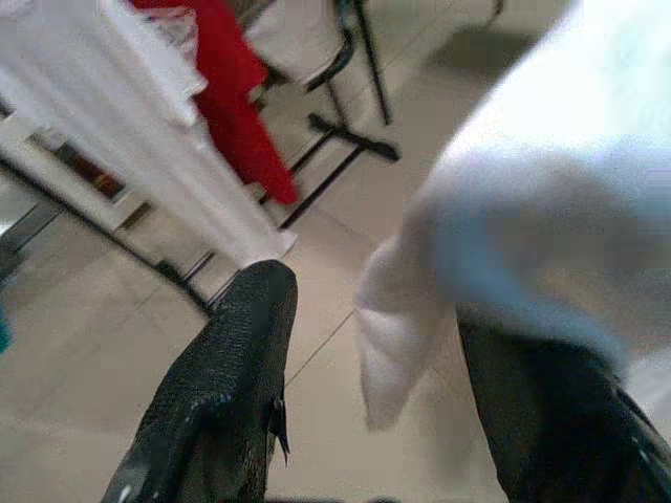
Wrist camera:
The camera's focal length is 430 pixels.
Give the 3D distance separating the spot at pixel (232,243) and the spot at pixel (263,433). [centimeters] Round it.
105cm

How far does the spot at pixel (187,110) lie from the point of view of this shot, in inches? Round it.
31in

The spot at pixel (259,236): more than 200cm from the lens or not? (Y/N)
N

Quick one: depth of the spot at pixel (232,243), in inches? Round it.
43in

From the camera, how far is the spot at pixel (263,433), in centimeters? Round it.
6cm

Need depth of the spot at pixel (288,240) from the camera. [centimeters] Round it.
113cm

